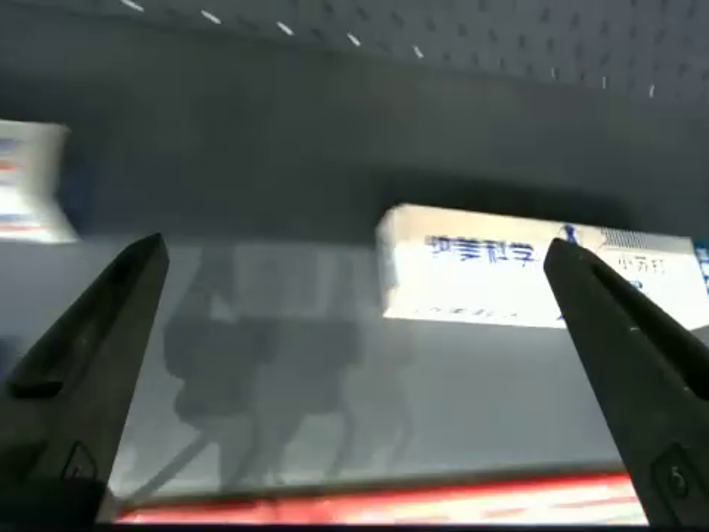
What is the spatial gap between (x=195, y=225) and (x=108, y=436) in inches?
7.53

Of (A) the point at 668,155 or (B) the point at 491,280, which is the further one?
(A) the point at 668,155

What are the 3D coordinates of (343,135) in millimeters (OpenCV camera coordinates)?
(-8, -85, 318)

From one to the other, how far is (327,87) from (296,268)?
0.432 feet

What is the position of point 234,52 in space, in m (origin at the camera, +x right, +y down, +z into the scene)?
(-0.079, -0.138, 0.312)

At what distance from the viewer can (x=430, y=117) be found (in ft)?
1.144

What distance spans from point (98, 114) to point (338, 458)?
0.231m

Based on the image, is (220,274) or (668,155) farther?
(668,155)

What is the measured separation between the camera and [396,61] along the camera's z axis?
356mm

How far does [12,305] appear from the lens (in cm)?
22.2

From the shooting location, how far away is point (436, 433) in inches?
10.34

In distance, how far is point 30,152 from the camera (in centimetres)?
19.1

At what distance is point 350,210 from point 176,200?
10.3 centimetres

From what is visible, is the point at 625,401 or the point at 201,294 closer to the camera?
the point at 625,401

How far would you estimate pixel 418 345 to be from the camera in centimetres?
28.1

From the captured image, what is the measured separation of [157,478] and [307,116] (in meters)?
0.226

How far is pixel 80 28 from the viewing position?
28.4cm

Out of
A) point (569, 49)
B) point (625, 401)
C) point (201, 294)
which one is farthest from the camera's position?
point (569, 49)

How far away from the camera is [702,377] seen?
0.087 metres

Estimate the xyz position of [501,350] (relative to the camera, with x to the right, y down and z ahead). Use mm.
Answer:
(86, 51, 294)

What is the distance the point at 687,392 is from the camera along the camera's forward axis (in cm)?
8.1

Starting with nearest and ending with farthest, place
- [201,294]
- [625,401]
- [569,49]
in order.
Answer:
[625,401] → [201,294] → [569,49]

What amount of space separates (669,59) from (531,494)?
371 mm
